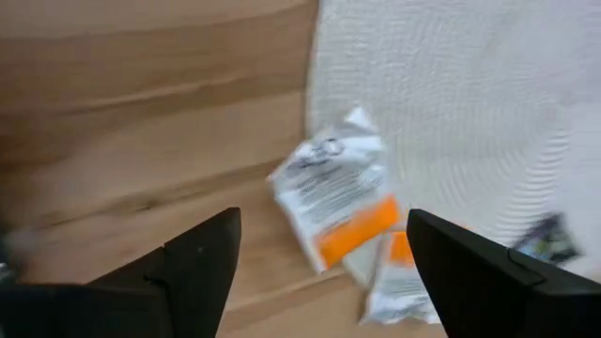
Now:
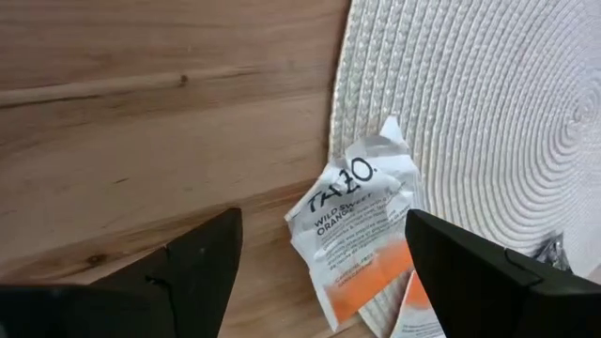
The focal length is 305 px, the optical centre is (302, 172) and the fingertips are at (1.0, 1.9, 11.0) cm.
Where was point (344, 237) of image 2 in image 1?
[323, 199]
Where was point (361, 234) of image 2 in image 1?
[338, 197]
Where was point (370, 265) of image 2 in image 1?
[349, 223]
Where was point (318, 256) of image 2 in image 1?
[303, 212]
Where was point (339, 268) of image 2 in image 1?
[322, 224]
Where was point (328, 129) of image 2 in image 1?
[303, 117]
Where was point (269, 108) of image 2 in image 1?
[260, 103]
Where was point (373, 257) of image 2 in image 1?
[351, 217]
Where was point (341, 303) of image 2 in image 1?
[326, 252]
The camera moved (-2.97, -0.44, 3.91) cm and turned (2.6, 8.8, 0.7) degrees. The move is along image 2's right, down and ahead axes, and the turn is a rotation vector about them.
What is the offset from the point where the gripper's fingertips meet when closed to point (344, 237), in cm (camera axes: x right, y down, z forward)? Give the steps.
Same point in image 1: (323, 199)
Lens distortion: small
Without the rotation = (323, 199) rotated by (-2.6, -8.8, -0.7) degrees = (276, 213)
Shift in x = 276 - 344 = -68 px
Pixels from centre = 276 - 302 = -26 px
Depth = (focal length × move right - pixels from centre × move ahead) / shift = (305 × (-2.97) - (-26) × 3.91) / (-68) = (-905.85 - (-101.66)) / (-68) = -804.19 / (-68) = 11.8 cm
Right of the camera = (x - centre x) × depth / focal length = (344 - 302) × 11.8 / 305 = 1.6 cm
Down from the camera = (y - centre y) × depth / focal length = (237 - 172) × 11.8 / 305 = 2.5 cm
From the fingertips = (right, down, depth) - fingertips = (1.6, 2.5, 11.8) - (1.0, 1.9, 11.0) = (0.6, 0.6, 0.8) cm
If I closed now, would that point be between the fingertips? maybe
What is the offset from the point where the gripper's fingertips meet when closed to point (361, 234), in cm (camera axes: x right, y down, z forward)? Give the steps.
Same point in image 1: (338, 197)
Lens distortion: small
Without the rotation = (338, 197) rotated by (-2.6, -8.8, -0.7) degrees = (291, 211)
Shift in x = 291 - 361 = -70 px
Pixels from centre = 291 - 302 = -11 px
Depth = (focal length × move right - pixels from centre × move ahead) / shift = (305 × (-2.97) - (-11) × 3.91) / (-70) = (-905.85 - (-43.01)) / (-70) = -862.84 / (-70) = 12.3 cm
Right of the camera = (x - centre x) × depth / focal length = (361 - 302) × 12.3 / 305 = 2.4 cm
Down from the camera = (y - centre y) × depth / focal length = (234 - 172) × 12.3 / 305 = 2.5 cm
From the fingertips = (right, down, depth) - fingertips = (2.4, 2.5, 12.3) - (1.0, 1.9, 11.0) = (1.4, 0.6, 1.3) cm
If I closed now, would that point be between the fingertips? maybe
